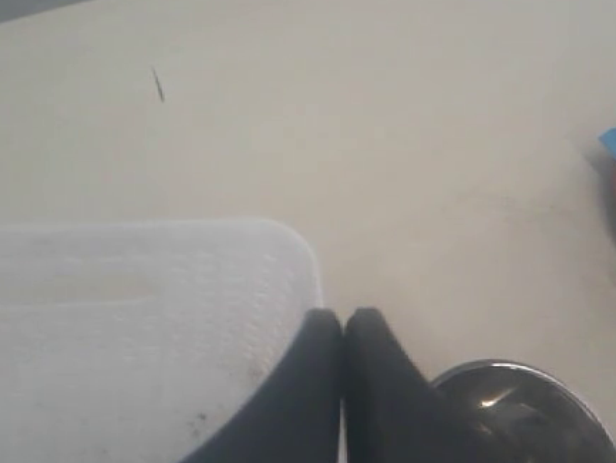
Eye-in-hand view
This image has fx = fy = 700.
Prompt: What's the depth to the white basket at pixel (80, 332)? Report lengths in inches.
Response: 10.0

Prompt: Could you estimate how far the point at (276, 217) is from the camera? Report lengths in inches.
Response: 12.6

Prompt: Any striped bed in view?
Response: no

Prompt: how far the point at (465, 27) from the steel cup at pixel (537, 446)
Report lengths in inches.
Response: 10.4

